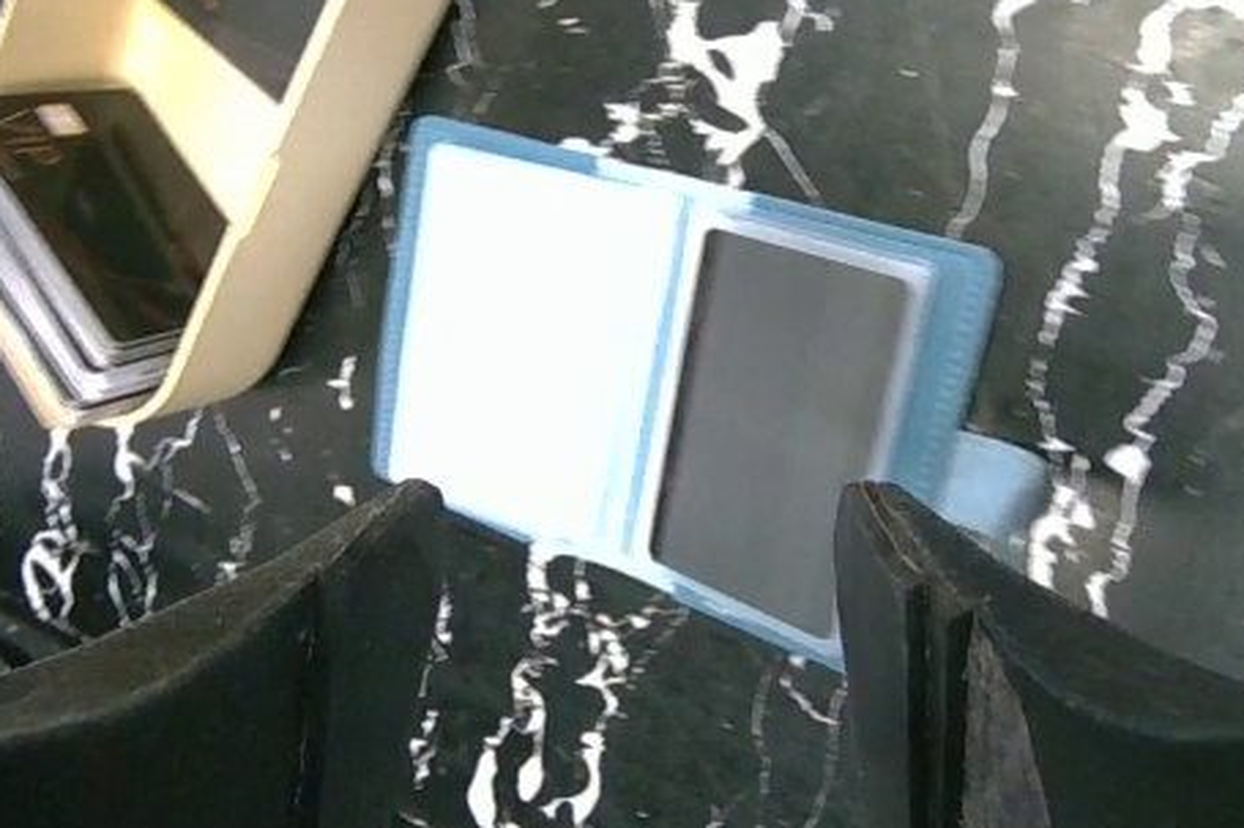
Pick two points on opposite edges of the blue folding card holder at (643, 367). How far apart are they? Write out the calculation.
Actual size ≈ 9.9 cm
Opposite edges: (659, 585), (755, 194)
Size in the image = √((755 - 659)² + (585 - 194)²) = 403 px
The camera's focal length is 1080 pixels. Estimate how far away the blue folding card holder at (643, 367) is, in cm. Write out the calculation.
Depth = focal length · actual size / size in the image = 1080 · 9.9 / 403 = 26.5 cm
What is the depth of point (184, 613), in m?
0.09
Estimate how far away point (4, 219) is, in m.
0.28
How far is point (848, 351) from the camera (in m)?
0.24
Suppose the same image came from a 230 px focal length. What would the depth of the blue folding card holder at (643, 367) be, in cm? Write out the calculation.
Depth = focal length · actual size / size in the image = 230 · 9.9 / 403 = 5.7 cm
